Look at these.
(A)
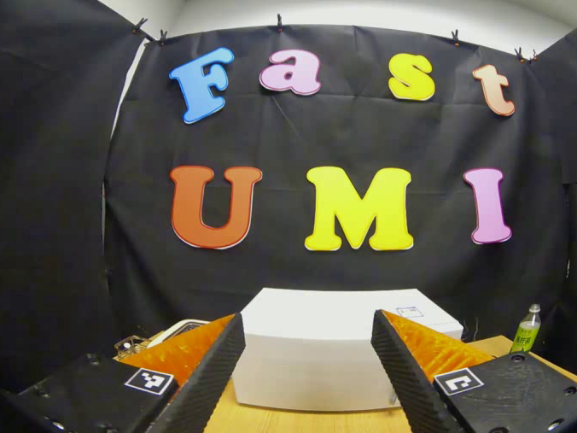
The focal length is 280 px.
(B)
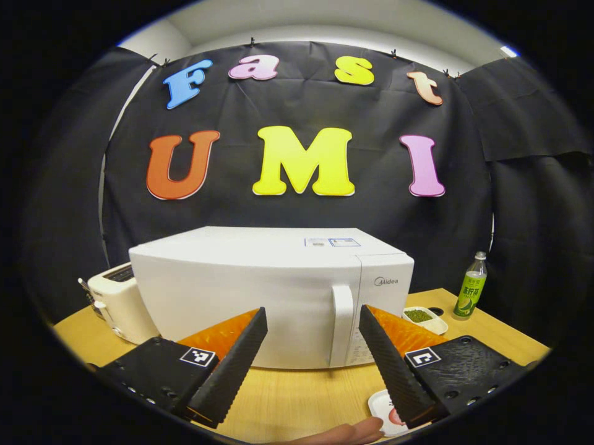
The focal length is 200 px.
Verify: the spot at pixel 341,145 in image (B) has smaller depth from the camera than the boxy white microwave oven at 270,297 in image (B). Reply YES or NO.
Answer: NO
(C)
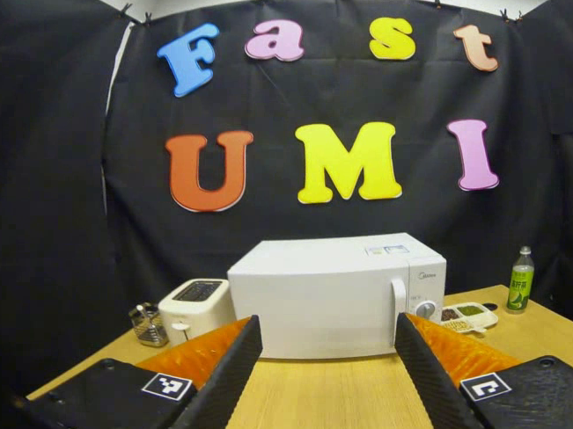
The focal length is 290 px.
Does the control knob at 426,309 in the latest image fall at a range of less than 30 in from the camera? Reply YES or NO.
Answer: YES
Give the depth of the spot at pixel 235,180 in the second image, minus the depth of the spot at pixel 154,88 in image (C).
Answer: -10.8 in
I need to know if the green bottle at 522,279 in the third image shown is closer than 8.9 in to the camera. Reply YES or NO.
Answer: NO
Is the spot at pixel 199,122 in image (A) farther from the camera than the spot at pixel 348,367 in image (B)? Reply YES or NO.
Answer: YES
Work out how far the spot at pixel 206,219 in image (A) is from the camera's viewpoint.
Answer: 34.7 in
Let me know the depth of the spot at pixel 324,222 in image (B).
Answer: 26.7 in
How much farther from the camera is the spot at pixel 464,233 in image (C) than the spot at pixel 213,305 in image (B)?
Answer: 25.6 in
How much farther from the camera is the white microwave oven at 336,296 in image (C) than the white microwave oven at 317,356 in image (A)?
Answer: 3.9 in
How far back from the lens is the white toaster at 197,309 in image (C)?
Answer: 20.8 in
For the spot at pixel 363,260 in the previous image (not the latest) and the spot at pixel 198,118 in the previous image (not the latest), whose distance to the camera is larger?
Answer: the spot at pixel 198,118 in the previous image (not the latest)
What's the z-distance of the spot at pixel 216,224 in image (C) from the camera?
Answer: 37.7 in
